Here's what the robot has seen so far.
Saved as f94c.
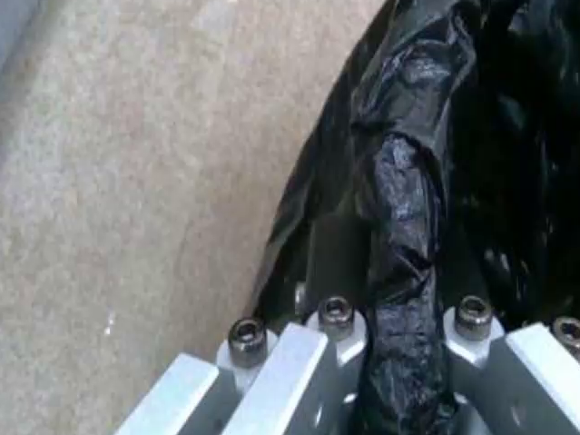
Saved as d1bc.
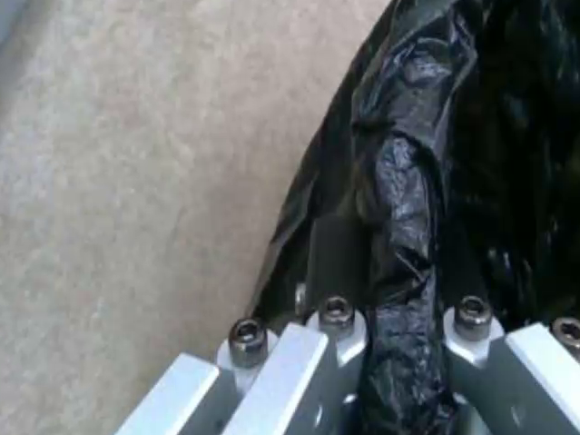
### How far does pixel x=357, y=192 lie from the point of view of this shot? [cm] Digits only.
10.9

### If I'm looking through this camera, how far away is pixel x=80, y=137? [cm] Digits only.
39.2

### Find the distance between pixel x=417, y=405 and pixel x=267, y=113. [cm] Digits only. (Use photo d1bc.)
36.2

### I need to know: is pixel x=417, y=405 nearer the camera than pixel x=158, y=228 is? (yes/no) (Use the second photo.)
Yes.

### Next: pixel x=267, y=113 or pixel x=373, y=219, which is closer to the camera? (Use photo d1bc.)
pixel x=373, y=219

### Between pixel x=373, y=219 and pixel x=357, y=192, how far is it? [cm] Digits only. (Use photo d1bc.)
1.0

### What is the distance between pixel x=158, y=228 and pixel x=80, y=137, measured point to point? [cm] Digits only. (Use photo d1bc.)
8.8

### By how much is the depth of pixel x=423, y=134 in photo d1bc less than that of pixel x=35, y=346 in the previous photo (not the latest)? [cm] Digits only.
24.1

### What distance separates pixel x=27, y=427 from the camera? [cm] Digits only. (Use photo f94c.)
33.2

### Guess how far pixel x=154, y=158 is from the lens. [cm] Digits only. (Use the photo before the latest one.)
39.8

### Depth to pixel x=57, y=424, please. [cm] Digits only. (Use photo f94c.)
33.4

